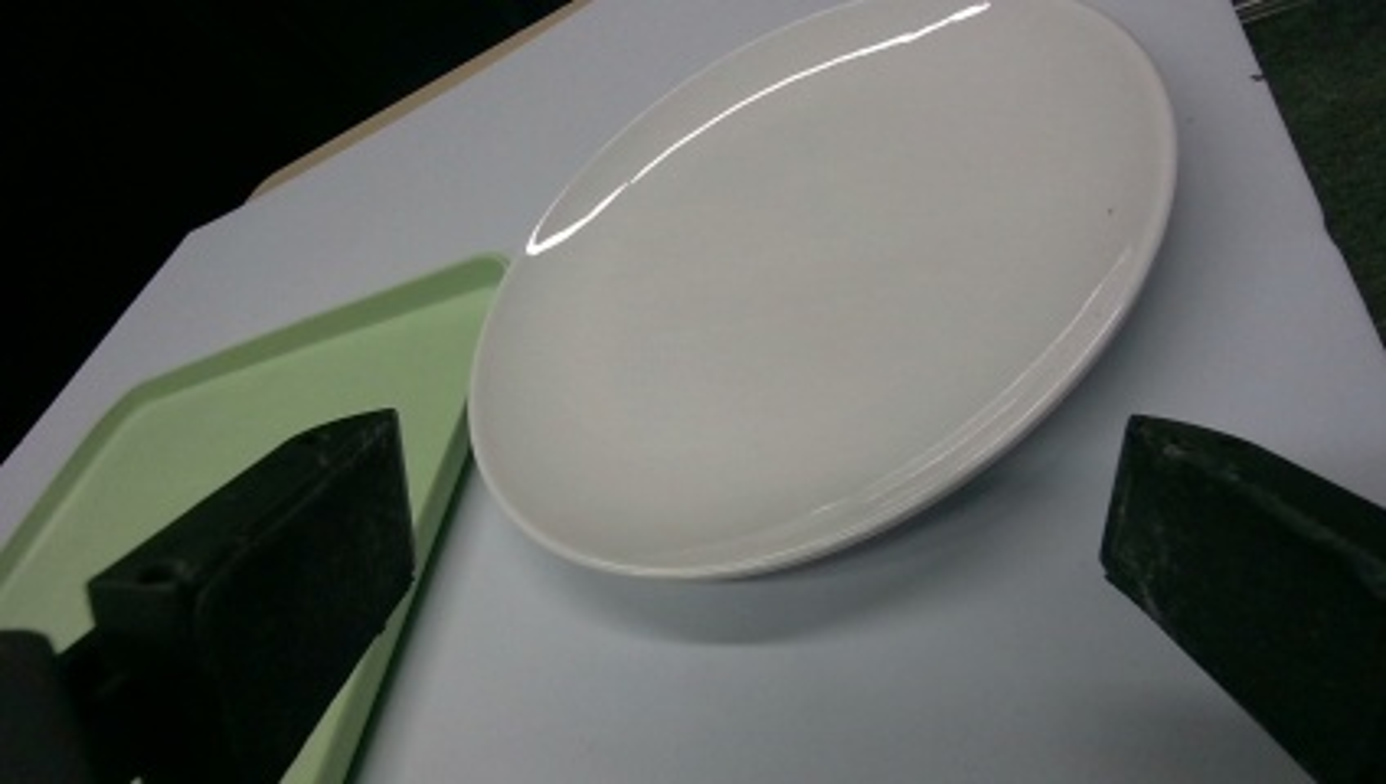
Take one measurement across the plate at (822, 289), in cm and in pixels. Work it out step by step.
Physical span ≈ 19.1 cm
Opposite edges: (504, 510), (1145, 53)
Span in pixels = √((1145 - 504)² + (510 - 53)²) = 787 px
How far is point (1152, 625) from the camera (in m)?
0.114
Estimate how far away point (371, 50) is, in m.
1.715
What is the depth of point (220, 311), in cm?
49.5
